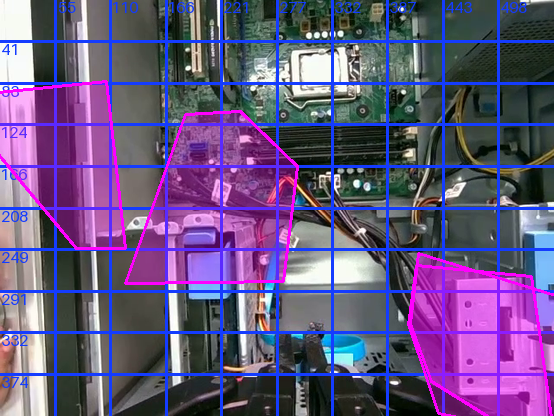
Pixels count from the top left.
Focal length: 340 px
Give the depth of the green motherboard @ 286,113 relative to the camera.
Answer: 12.9 inches
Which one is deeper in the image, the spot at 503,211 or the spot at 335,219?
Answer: the spot at 335,219
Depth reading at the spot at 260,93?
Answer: 13.0 inches
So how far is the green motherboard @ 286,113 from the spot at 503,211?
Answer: 8.0 inches
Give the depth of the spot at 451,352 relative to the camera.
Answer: 8.2 inches
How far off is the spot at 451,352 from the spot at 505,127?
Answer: 9.1 inches
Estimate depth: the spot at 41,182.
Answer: 7.1 inches
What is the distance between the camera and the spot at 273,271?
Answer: 11.4 inches
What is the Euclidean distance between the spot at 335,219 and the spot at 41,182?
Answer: 7.7 inches
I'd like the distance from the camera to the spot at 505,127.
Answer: 12.7 inches
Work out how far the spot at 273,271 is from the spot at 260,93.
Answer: 6.7 inches
